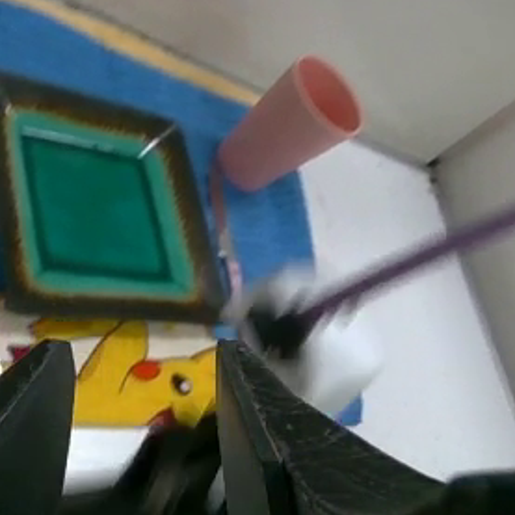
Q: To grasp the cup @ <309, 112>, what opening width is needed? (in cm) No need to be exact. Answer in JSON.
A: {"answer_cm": 7}
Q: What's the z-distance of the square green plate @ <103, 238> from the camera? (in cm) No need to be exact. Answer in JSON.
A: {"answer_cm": 57}
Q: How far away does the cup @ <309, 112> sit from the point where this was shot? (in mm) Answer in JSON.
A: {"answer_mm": 628}
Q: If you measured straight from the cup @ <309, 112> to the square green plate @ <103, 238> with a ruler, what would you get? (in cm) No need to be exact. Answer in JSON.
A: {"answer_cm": 21}
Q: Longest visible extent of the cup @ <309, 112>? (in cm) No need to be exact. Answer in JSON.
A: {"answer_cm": 14}
